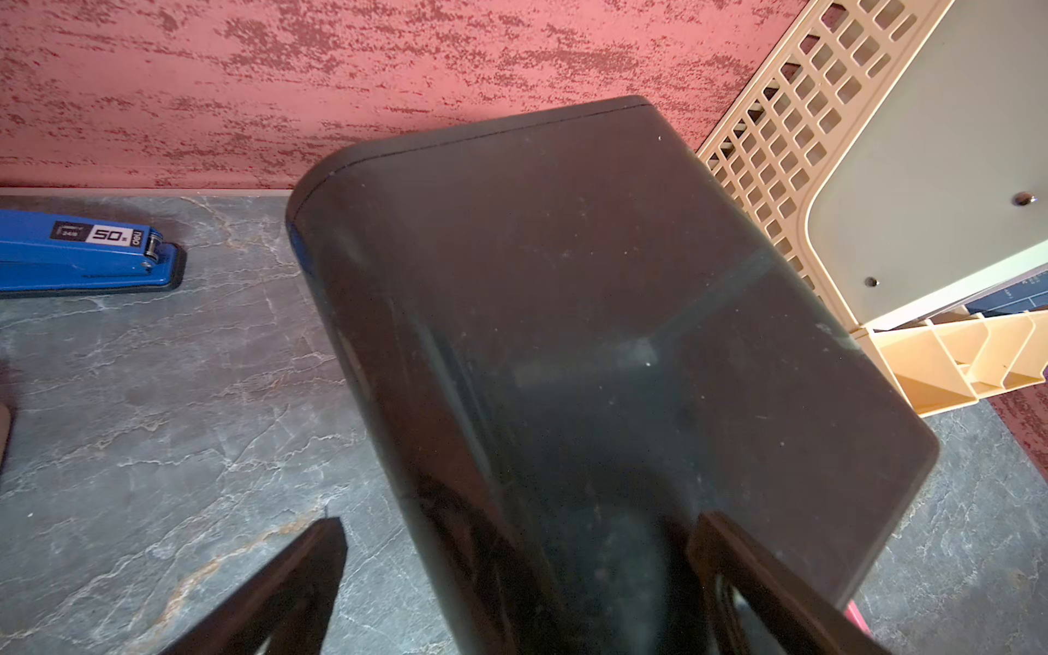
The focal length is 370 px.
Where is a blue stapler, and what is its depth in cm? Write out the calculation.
Location: (96, 267)
Opposite edges: (92, 219), (92, 294)
Size in the image = 294 − 219 = 75 px
Actual size ≈ 5.0 cm
Depth = focal length × actual size ÷ size in the image = 370 × 5.0 ÷ 75 = 24.7 cm
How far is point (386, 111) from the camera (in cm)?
31.3
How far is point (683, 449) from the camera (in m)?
0.113
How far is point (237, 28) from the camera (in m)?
0.241
